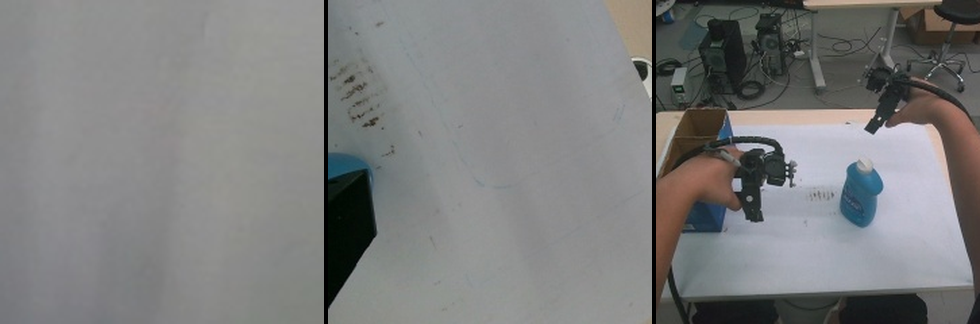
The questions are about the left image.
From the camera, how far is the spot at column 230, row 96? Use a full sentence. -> From the viewpoint of this photo, the spot at column 230, row 96 is 225 mm away.
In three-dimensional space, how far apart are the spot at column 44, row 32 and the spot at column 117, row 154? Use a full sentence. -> distance from the spot at column 44, row 32 to the spot at column 117, row 154 is roughly 48 mm
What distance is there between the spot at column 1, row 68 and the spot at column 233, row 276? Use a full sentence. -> The spot at column 1, row 68 and the spot at column 233, row 276 sit about 111 mm from each other.
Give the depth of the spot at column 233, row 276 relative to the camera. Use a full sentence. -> The z-distance from the camera to the spot at column 233, row 276 is 245 mm.
